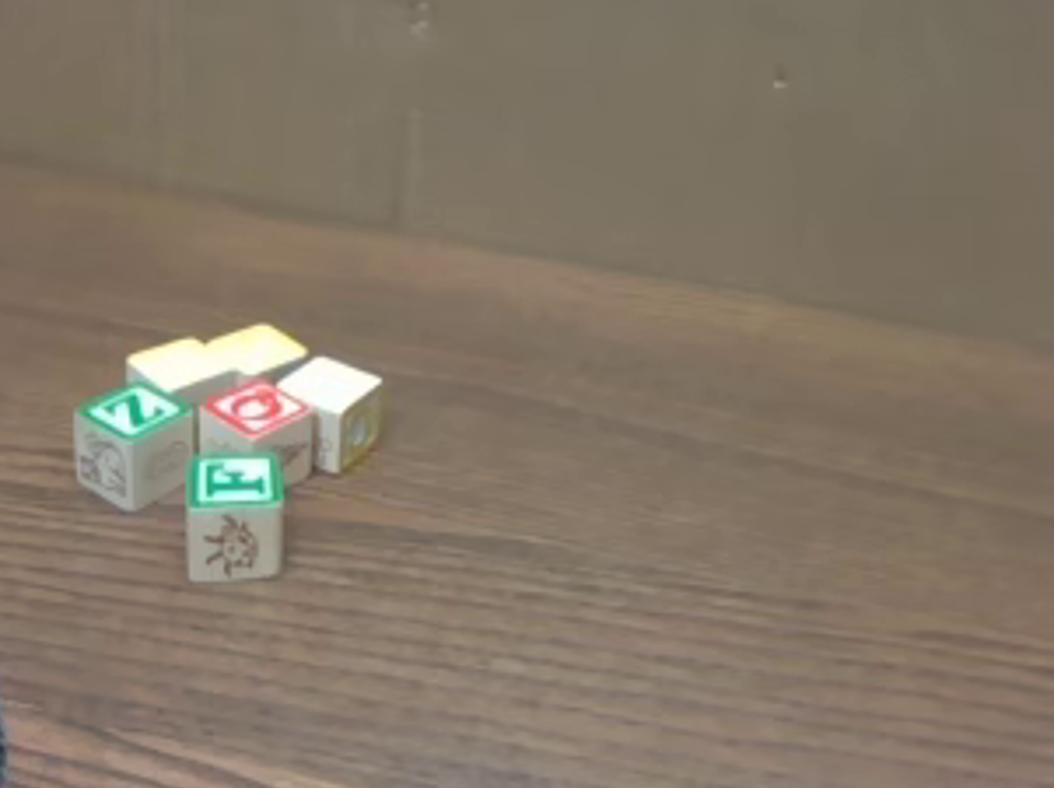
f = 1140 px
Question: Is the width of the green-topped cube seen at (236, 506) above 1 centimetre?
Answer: Yep.

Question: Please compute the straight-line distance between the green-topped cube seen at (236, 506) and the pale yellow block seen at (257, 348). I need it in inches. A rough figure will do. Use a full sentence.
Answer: The Euclidean distance from the green-topped cube seen at (236, 506) to the pale yellow block seen at (257, 348) measures 4 inches.

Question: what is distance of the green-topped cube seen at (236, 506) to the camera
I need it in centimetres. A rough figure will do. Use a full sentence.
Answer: Along the camera's viewing axis, the green-topped cube seen at (236, 506) is 37 centimetres out.

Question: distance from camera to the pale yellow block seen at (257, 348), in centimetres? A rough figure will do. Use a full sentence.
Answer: The z-distance from the camera to the pale yellow block seen at (257, 348) is 46 centimetres.

